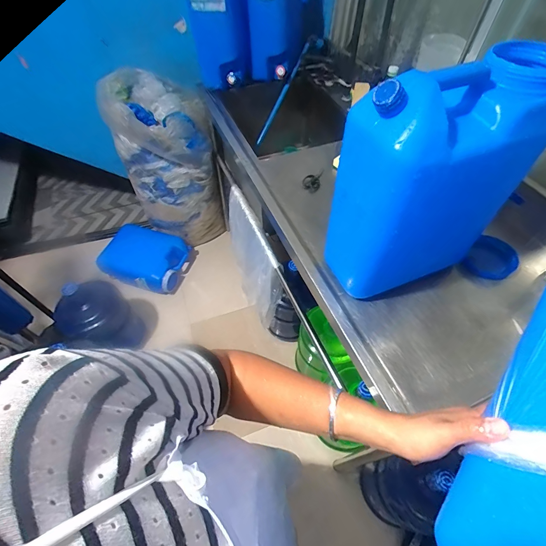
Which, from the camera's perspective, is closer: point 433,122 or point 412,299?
point 433,122

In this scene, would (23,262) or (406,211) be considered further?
(23,262)

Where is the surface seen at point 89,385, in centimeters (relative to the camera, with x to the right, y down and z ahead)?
(-12.2, 7.5, 20.5)

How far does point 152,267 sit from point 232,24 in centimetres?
122.9

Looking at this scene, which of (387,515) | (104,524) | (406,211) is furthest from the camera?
(387,515)

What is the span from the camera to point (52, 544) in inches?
5.96

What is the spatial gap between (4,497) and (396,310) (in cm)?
67.6

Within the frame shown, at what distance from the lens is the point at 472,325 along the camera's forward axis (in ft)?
2.122

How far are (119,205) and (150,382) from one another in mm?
2320

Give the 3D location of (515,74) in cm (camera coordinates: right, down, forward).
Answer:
(35.7, -29.1, 45.1)

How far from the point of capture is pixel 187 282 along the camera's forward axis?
1.882m

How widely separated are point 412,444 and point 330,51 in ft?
5.586

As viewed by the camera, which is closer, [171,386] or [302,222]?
[171,386]

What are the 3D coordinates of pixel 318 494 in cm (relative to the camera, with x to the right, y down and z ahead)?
(18.8, 89.8, 122.8)

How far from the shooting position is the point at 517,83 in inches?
17.71

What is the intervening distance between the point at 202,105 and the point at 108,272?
3.529 feet

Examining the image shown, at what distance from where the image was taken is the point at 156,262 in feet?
5.900

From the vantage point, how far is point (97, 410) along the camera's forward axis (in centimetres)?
19.9

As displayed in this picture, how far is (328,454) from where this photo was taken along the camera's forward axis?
1.262 meters

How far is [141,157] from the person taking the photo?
1.556 metres

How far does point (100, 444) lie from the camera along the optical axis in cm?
19.0

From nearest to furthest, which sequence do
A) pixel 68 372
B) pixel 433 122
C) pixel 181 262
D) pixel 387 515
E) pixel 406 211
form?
pixel 68 372 < pixel 433 122 < pixel 406 211 < pixel 387 515 < pixel 181 262

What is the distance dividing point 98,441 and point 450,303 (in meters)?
0.711
